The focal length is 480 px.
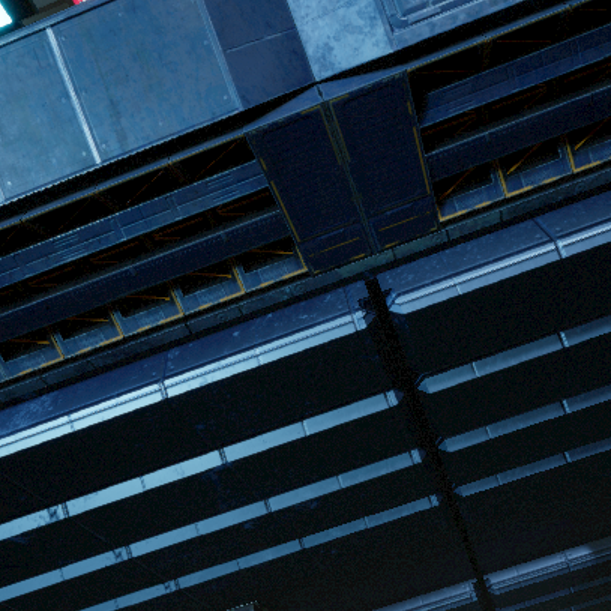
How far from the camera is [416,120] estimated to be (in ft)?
9.62

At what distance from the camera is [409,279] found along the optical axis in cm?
346

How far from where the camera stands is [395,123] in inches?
115

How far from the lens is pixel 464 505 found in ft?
17.1

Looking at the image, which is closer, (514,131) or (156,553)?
(514,131)

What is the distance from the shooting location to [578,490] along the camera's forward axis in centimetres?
574

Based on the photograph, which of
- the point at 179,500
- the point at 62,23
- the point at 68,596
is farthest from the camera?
the point at 68,596

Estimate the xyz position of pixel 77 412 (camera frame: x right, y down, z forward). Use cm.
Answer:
(-167, 79, 376)

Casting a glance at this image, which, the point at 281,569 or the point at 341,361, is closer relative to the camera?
the point at 341,361

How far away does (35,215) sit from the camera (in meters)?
3.12

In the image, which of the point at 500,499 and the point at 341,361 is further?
the point at 500,499

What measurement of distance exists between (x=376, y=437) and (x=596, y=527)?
4.61m

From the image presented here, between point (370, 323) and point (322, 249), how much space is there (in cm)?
63

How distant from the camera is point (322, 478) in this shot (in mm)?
4737

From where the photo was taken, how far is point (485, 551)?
6.52 m

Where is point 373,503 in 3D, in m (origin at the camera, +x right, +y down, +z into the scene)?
(0.72, 2.03, 4.93)

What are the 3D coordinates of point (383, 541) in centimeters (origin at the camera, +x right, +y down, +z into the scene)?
(92, 269, 548)

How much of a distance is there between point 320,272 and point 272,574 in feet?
13.0

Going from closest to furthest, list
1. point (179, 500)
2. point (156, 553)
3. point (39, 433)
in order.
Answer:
point (39, 433) → point (179, 500) → point (156, 553)

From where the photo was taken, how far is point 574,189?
333 cm

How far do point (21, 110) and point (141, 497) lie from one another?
3.17 meters

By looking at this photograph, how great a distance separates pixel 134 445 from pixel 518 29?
3.92 metres

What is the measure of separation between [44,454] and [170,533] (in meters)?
1.70
